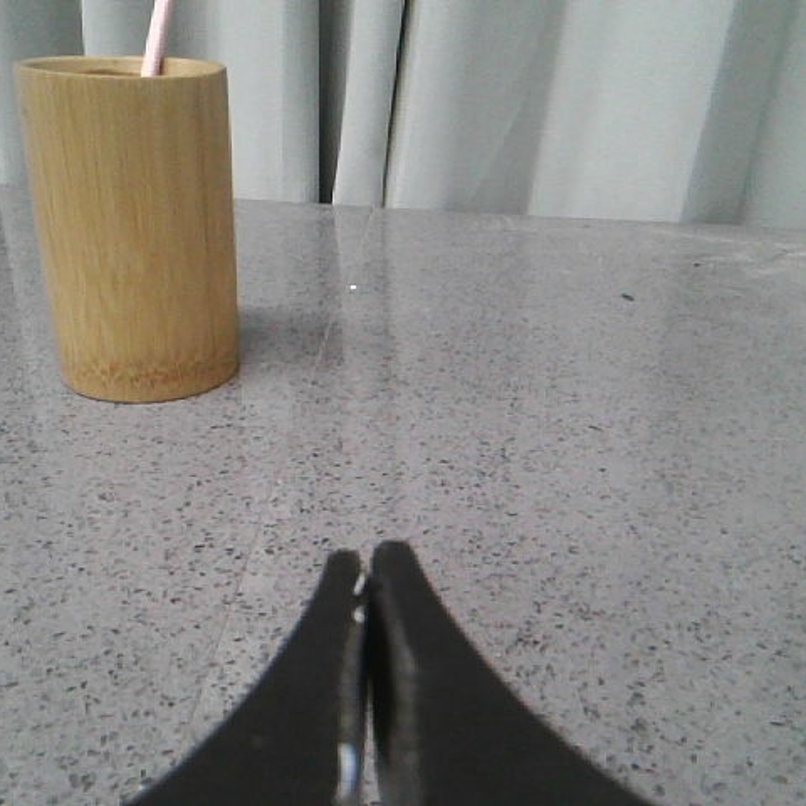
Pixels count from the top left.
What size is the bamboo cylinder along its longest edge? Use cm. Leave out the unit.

14.7

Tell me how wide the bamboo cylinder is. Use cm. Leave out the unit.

7.4

